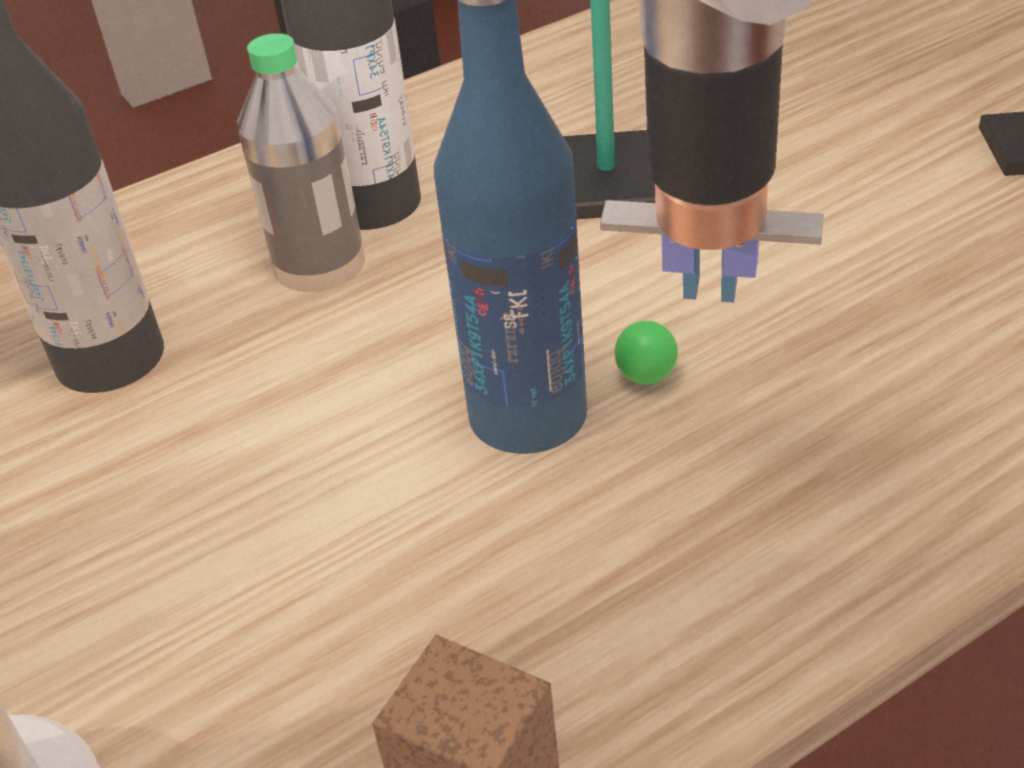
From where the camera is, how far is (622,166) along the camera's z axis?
998 mm

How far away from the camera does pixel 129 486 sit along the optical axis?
804mm

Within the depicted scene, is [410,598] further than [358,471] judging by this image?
No

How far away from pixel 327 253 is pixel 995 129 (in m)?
0.52

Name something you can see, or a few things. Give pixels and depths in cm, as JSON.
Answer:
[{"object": "bottle", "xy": [298, 172], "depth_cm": 86.9}]

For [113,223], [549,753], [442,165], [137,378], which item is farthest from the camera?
[137,378]

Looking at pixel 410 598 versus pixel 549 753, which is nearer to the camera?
pixel 549 753

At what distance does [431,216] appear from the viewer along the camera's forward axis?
0.99 meters

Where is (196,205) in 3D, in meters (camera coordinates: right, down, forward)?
(-0.252, -0.142, 1.033)

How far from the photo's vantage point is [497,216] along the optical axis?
26.72 inches

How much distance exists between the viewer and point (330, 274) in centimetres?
92.9

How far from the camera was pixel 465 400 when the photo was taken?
837mm

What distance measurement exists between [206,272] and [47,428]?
17.8 centimetres

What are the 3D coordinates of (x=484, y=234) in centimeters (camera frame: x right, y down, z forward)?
(-1.5, -7.9, 68.8)

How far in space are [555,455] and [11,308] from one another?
43.6cm

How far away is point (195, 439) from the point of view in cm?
83.1

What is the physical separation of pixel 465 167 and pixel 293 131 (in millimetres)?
223

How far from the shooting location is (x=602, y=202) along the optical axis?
0.97 m
